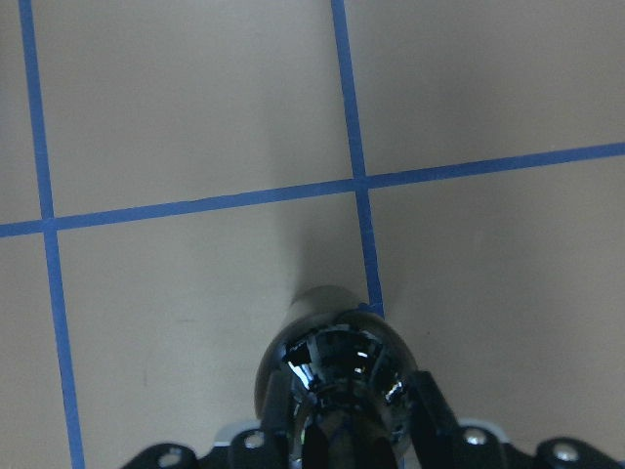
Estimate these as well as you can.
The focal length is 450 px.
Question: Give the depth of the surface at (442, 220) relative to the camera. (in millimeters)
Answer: 344 millimeters

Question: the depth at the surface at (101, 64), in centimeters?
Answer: 34.6 centimeters

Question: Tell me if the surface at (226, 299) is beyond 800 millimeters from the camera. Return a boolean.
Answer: False

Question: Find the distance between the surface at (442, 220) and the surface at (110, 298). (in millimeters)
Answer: 259 millimeters

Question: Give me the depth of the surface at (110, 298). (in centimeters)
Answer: 34.3 centimeters

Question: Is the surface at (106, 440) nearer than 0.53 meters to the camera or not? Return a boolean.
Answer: True

